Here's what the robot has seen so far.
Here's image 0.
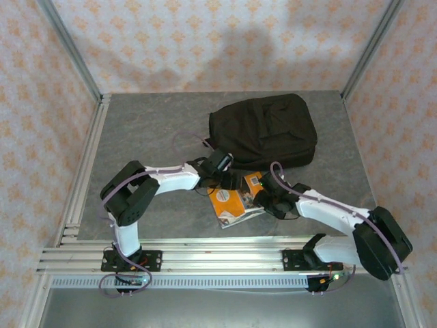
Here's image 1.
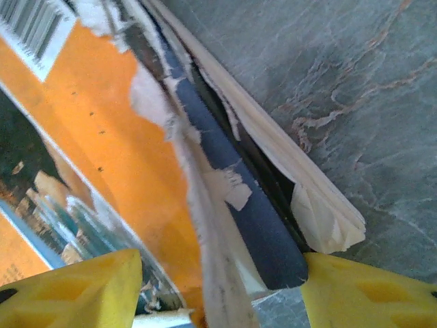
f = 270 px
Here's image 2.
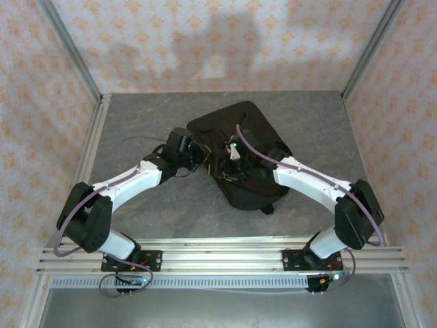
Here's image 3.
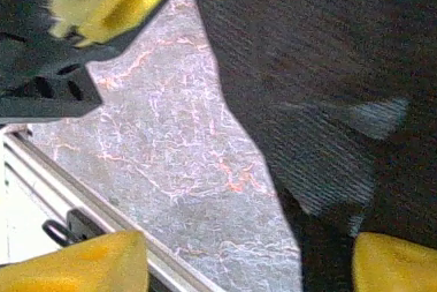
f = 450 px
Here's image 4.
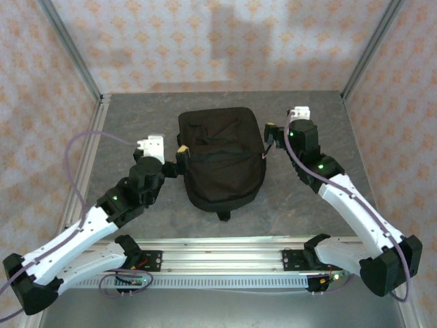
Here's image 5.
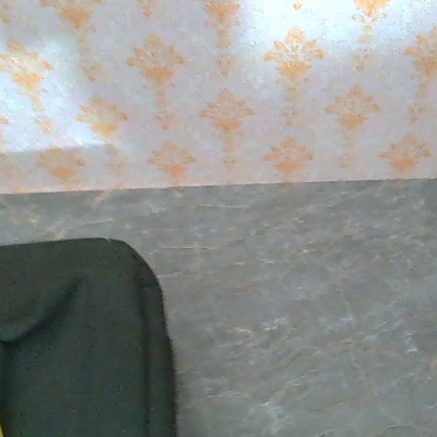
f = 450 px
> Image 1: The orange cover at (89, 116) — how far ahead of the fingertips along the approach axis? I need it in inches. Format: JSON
{"value_in": 0.9}
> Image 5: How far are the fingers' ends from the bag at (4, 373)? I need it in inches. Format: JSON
{"value_in": 9.5}
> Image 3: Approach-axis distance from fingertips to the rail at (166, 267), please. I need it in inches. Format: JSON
{"value_in": 8.3}
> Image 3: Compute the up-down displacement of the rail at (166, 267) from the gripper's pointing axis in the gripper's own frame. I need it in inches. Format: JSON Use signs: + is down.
{"down_in": 9.5}
